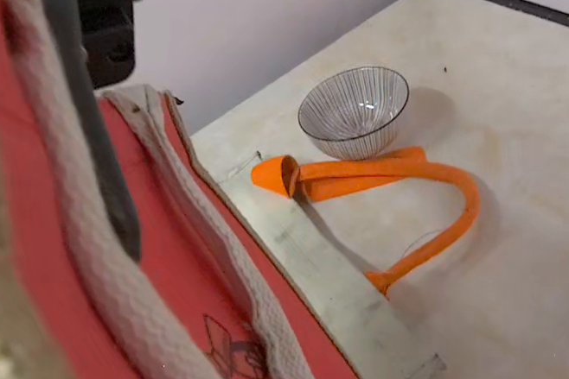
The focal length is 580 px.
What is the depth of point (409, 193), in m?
0.571
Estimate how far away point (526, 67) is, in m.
0.648
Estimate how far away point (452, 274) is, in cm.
49.1
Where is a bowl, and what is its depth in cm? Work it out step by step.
Position in the image: (349, 113)
Opposite edges: (306, 95), (399, 124)
Size in pixels = √((399 - 306)² + (124 - 95)²) = 97 px
True size ≈ 10.3 cm
Distance from the camera = focal length × true size / size in pixels = 580 × 10.3 / 97 = 61.6 cm
